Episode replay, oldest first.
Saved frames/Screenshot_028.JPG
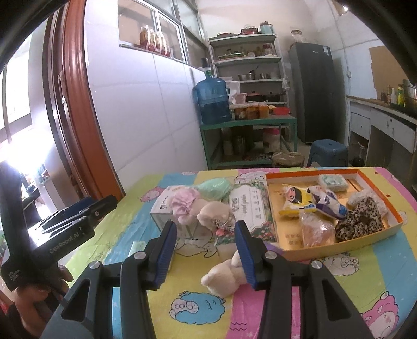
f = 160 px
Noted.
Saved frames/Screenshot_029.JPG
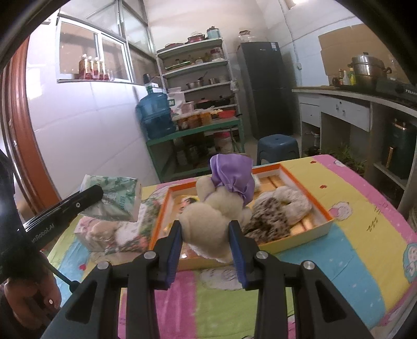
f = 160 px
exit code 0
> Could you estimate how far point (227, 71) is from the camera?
Point (227, 71) sits about 2.104 m away.
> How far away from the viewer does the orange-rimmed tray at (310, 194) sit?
0.257 m from the camera.
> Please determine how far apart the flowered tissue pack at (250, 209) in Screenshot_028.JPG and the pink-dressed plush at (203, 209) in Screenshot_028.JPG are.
It's about 0.075 m.
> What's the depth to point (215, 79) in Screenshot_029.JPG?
About 2.132 m from the camera.
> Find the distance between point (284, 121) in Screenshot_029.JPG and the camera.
2.043 m or so.
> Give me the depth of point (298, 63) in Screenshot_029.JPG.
Estimated at 1.446 m.
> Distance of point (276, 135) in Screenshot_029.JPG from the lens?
Around 1.165 m.
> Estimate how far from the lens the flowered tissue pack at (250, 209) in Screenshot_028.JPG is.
Roughly 0.239 m from the viewpoint.
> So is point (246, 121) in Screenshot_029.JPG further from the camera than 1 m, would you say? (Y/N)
Y
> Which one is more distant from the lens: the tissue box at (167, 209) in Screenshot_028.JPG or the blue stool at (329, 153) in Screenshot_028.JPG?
Farther: the blue stool
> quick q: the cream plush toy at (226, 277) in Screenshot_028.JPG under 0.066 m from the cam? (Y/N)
N
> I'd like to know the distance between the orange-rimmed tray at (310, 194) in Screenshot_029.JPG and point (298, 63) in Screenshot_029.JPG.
It's about 2.274 m.
